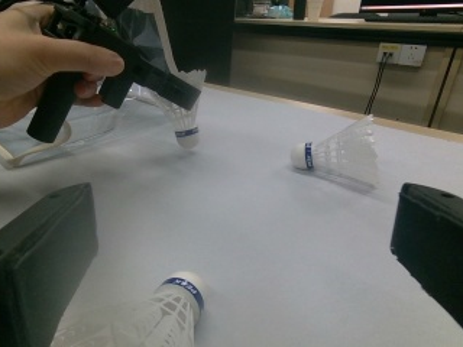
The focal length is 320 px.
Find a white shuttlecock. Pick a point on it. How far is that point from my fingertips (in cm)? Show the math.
Where the fingertips would meet: pixel (240, 191), depth ≈ 11.2 cm
White shuttlecock: pixel (342, 156), depth ≈ 28.0 cm
Ahead = object depth − fingertip depth = 28.0 − 11.2 = 16.8 cm
Right of the fingertips ≈ 10.4 cm
Down from the fingertips ≈ -2.1 cm
Straight-line distance = √(ahead² + right² + down²) = √(16.8² + 10.4² + (-2.1)²) = 19.9 cm
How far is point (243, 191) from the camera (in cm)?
28.1
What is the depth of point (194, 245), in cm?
21.9
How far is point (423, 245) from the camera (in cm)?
7.3
